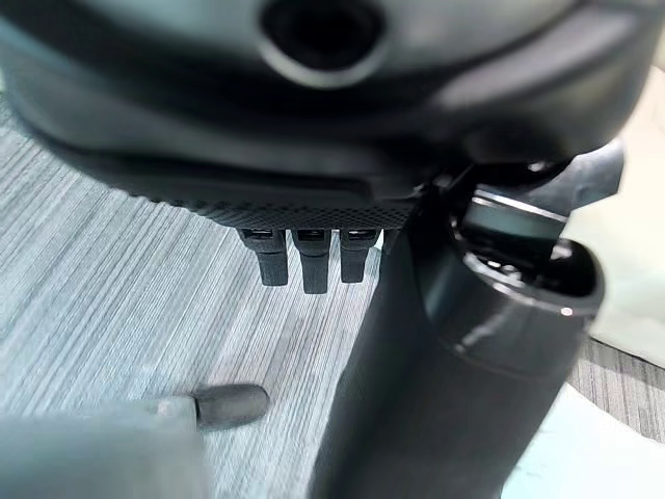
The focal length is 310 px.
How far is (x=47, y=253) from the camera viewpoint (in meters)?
0.524

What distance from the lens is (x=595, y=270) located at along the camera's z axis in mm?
65

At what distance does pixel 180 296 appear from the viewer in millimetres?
546

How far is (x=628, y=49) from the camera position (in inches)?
1.76

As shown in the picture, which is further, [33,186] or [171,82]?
[33,186]

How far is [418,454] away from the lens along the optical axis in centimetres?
7.8

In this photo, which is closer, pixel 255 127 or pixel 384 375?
pixel 255 127

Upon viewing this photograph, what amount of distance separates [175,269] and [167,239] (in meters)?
0.059

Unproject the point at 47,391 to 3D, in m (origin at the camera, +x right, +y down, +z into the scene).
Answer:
(-0.444, 0.191, 0.460)

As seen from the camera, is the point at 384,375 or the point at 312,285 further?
the point at 312,285

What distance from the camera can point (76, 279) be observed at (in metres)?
0.522

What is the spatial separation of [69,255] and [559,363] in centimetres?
69.3

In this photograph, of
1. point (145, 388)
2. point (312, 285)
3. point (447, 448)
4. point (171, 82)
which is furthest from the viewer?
point (145, 388)

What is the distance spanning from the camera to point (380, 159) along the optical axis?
60 mm

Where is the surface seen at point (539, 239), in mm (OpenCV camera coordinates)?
(39, -5, 64)

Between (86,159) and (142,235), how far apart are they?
1.935 ft

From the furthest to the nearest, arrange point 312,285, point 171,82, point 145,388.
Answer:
1. point 145,388
2. point 312,285
3. point 171,82

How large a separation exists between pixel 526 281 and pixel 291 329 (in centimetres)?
54.0

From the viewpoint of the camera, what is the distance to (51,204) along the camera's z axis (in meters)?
0.543

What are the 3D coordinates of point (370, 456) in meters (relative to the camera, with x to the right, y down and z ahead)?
(0.006, 0.050, 0.081)

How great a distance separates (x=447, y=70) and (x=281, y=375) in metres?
0.564

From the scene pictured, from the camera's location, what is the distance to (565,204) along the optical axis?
64mm

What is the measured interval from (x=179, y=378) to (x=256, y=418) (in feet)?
0.460
